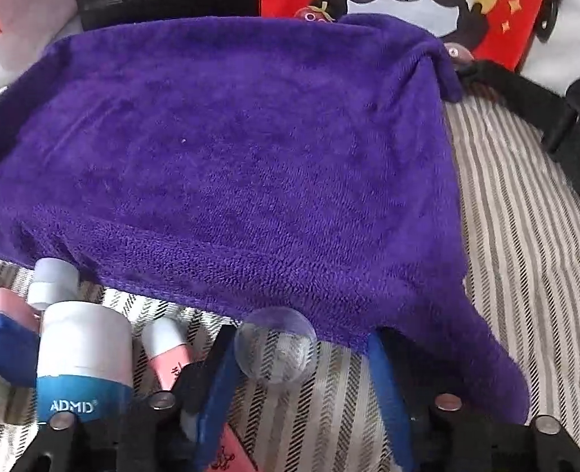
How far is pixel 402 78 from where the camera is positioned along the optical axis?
200 mm

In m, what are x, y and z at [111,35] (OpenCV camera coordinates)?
(-0.163, -0.181, 0.244)

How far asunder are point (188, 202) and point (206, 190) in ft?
0.03

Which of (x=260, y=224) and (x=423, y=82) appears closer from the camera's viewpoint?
(x=260, y=224)

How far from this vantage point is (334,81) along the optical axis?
220 mm

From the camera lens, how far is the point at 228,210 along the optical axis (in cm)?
15.7

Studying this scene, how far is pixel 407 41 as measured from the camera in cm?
19.8

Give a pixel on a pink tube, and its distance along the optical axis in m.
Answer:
[236, 461], 0.090 m

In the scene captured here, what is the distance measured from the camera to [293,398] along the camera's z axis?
112 millimetres

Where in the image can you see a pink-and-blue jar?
(9,338)

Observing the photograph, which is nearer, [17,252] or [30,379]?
[30,379]

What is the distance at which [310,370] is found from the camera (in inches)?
4.63

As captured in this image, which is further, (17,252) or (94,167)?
(94,167)

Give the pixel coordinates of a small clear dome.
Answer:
(276, 351)

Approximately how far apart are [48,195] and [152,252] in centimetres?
11.8

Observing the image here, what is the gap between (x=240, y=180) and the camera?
0.549ft

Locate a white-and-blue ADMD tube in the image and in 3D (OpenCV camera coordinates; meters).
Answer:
(85, 360), at (-0.064, 0.038, 0.089)

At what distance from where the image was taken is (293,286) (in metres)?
0.10

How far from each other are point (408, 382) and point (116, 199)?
15.6 centimetres

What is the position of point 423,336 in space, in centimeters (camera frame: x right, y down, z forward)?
(3.9, 3.0, 9.4)

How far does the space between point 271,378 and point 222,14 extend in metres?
0.30
